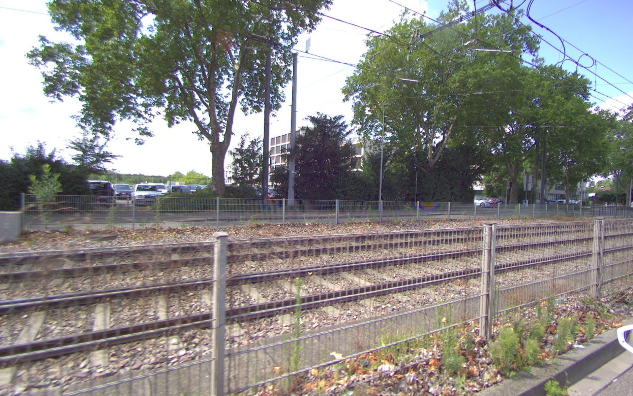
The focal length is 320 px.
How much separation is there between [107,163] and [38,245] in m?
11.0

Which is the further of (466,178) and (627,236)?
(466,178)

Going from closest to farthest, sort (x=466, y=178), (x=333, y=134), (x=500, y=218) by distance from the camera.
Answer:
(x=500, y=218) < (x=333, y=134) < (x=466, y=178)

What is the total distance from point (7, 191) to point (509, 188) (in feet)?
154

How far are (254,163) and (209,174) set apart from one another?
312cm

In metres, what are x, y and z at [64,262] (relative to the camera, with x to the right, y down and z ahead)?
(-5.30, 1.25, 6.75)

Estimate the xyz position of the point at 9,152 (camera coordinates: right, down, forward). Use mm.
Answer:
(-15255, -2253, 16002)

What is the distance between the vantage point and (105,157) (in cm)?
1729

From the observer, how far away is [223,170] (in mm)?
21334

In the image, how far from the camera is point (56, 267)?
6.57 m

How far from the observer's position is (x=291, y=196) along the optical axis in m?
24.1

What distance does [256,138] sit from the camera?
22856 millimetres

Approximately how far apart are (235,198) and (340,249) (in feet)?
46.9

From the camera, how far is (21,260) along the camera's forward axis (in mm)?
6417

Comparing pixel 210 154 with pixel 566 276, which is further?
pixel 210 154

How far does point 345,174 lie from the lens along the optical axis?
2593 cm

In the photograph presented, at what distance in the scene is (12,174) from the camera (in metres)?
15.7

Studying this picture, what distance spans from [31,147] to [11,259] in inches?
509

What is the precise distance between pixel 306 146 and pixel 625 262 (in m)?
20.3

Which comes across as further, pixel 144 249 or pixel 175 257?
pixel 144 249

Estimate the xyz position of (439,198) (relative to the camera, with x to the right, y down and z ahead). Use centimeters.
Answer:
(1213, -21, 3249)

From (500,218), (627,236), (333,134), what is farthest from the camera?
(333,134)

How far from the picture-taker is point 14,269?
6.25m
